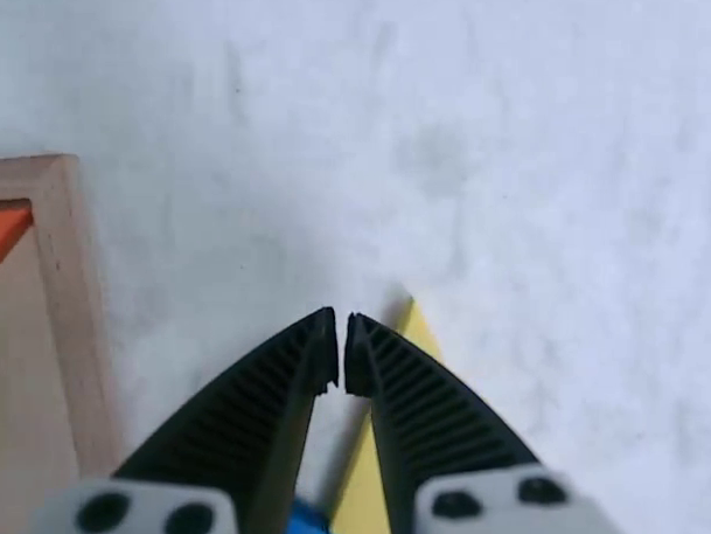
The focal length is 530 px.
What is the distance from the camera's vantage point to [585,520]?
0.073 meters

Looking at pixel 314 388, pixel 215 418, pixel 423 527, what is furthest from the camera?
pixel 314 388

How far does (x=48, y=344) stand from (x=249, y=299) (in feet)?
0.191

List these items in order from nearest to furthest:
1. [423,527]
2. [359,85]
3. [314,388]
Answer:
[423,527], [314,388], [359,85]

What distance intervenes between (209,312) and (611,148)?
0.393 feet

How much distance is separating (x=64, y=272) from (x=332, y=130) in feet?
0.276

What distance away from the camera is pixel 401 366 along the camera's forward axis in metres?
0.111

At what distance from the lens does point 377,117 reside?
14.4 centimetres

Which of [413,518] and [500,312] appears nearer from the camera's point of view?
[413,518]

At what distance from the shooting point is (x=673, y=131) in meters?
0.143

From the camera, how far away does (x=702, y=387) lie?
0.494 feet

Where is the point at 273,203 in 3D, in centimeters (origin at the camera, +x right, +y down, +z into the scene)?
(-2.3, -1.8, 14.8)

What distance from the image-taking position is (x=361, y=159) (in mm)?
146

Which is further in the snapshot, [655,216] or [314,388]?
[655,216]

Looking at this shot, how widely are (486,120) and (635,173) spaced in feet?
0.141

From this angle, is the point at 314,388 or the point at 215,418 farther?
the point at 314,388

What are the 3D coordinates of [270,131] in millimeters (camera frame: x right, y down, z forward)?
(-24, -37, 146)

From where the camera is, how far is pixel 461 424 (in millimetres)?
94

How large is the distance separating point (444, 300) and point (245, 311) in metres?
0.056

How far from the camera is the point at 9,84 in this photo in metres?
0.146

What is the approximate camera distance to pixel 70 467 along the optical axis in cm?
15.5

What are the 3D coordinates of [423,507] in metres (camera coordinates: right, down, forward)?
(0.009, 0.033, 0.075)

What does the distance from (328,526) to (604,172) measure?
0.409 ft
